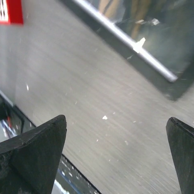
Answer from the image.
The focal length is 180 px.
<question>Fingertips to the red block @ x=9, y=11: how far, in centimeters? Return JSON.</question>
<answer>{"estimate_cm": 41.9}</answer>
